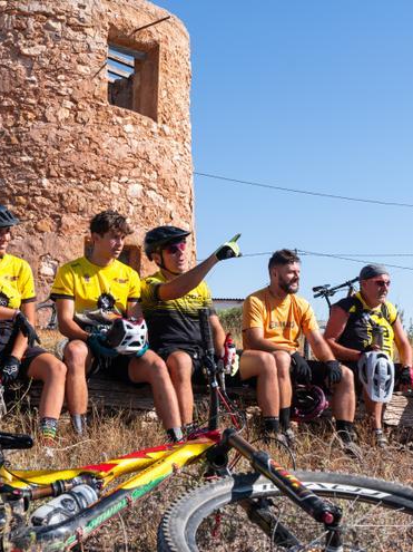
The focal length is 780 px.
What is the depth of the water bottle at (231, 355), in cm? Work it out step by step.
Edge pixels: (230, 334), (230, 377)
Real span ≈ 21.1 cm
Apparent span = 377 − 334 = 43 px
Distance = focal length × real span / apparent span = 780 × 21.1 / 43 = 382.7 cm
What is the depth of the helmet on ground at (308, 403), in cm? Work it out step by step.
Edge pixels: (292, 403), (329, 403)
Real span ≈ 25.3 cm
Apparent span = 329 − 292 = 37 px
Distance = focal length × real span / apparent span = 780 × 25.3 / 37 = 533.4 cm
